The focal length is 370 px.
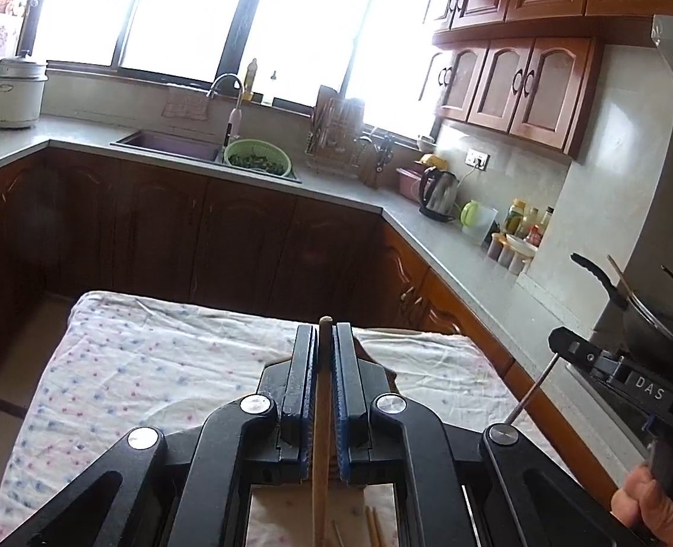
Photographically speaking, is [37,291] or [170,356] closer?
[170,356]

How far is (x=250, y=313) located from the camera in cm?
160.7

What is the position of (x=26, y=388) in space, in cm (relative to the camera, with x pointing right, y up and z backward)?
(-109.5, -45.0, -91.5)

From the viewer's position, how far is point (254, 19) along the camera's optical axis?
162.8 centimetres

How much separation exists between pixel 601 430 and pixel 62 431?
2.724 feet

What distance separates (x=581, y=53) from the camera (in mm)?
828

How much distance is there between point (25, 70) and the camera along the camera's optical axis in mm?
899

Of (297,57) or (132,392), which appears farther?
(297,57)

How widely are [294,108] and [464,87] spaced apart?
2.958ft

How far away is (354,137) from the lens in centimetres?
172.0

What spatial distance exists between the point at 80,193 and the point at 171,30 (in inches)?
43.26

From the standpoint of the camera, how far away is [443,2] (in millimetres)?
1431

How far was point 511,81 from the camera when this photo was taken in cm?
116.9

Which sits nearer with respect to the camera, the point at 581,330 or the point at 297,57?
the point at 581,330

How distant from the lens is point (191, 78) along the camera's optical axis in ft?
5.53

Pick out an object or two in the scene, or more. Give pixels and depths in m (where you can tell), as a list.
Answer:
- wooden chopstick (321, 445)
- sink (171, 145)
- green colander (257, 155): 1.597 m

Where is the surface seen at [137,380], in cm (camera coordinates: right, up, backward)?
(-25.9, -14.7, -42.0)

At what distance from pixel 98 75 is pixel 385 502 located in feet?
6.91
